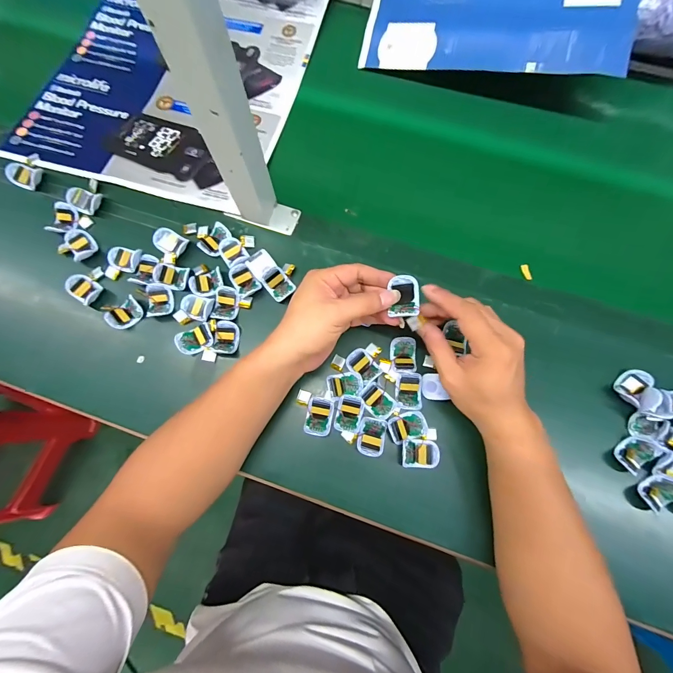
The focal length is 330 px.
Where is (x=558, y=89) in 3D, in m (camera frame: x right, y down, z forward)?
(0.363, -0.403, 0.550)

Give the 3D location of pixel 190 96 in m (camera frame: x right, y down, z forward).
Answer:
(-0.118, -0.194, 0.276)

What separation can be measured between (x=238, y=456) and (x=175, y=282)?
237 mm

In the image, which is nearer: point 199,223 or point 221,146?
point 221,146

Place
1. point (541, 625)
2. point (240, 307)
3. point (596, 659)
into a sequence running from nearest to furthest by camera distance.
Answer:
point (596, 659)
point (541, 625)
point (240, 307)

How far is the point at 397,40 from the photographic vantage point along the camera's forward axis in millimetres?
521

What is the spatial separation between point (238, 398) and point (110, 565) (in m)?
0.160

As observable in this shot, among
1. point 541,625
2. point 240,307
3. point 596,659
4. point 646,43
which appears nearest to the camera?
point 596,659

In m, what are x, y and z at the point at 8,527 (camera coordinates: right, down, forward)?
(-1.078, 0.629, 1.091)

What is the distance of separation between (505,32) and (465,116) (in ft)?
0.359

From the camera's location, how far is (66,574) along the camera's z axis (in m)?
0.250

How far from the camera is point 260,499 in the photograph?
0.522 m

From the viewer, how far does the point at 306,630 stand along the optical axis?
34.1cm

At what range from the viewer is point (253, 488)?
0.543 m

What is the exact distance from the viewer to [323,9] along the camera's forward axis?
540 mm

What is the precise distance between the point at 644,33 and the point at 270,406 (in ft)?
2.353

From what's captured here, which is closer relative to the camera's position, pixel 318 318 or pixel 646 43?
pixel 318 318

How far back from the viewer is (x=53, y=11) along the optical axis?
0.739 metres

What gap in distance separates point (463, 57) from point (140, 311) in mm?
578

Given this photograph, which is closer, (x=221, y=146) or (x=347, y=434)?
(x=221, y=146)

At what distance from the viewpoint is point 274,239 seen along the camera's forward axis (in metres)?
0.447

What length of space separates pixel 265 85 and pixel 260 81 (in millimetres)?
11

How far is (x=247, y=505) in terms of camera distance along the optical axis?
20.77 inches
